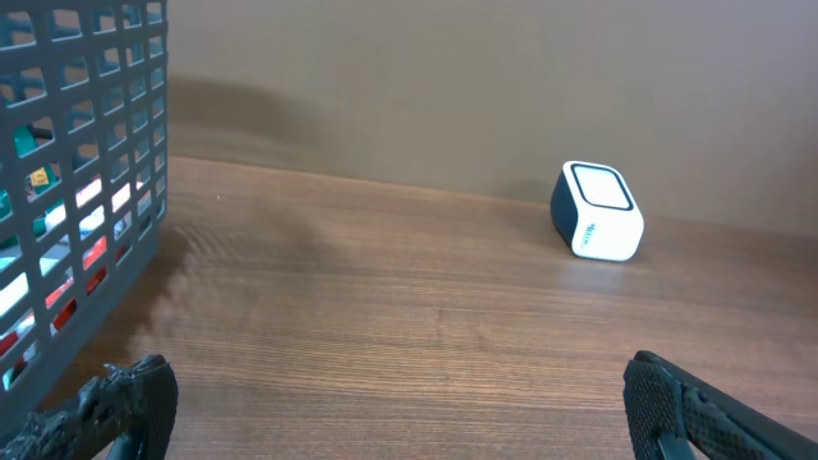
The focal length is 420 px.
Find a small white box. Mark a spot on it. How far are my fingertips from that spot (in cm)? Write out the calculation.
Where the fingertips would meet: at (406, 377), depth ≈ 9.5 cm
Small white box: at (594, 210), depth ≈ 51.0 cm
Ahead = object depth - fingertip depth = 51.0 - 9.5 = 41.5 cm
Right of the fingertips ≈ 22.8 cm
Down from the fingertips ≈ -5.9 cm
Straight-line distance = sqrt(ahead^2 + right^2 + down^2) = sqrt(41.5^2 + 22.8^2 + (-5.9)^2) = 47.7 cm
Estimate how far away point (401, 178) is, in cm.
63.5
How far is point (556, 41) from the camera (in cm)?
54.7
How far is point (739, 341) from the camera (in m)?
0.427
